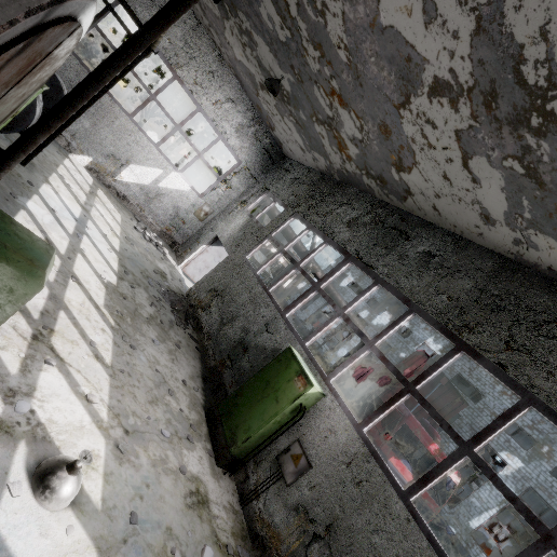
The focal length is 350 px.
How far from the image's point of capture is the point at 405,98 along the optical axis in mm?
6068

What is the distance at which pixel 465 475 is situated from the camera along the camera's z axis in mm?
38909

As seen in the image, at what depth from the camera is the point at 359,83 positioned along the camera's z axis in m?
6.99

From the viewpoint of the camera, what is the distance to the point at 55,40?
11.1ft

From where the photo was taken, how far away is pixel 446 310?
6498mm

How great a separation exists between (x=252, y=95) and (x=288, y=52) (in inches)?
236

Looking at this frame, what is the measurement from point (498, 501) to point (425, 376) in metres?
23.8

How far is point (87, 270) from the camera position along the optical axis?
26.7 feet

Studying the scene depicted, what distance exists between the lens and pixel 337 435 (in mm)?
6063

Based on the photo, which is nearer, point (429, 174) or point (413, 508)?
point (413, 508)

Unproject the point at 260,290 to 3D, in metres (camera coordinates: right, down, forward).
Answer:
(-0.52, 0.42, 10.51)

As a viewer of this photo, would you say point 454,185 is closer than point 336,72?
Yes

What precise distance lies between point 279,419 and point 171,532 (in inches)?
104

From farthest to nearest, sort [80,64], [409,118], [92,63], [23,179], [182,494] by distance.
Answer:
[92,63] > [80,64] > [23,179] > [409,118] > [182,494]

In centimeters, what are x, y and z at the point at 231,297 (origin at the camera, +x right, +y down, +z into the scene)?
(-150, 66, 1121)

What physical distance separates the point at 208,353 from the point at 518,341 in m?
7.53

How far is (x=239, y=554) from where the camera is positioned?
522cm

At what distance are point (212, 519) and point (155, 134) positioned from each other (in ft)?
118

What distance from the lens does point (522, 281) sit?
6016 mm

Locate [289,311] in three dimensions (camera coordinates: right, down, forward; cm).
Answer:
(32, 91, 918)

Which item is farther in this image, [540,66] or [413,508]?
[413,508]

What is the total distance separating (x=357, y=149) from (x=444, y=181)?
306cm

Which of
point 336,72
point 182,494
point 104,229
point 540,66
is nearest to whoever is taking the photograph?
point 540,66
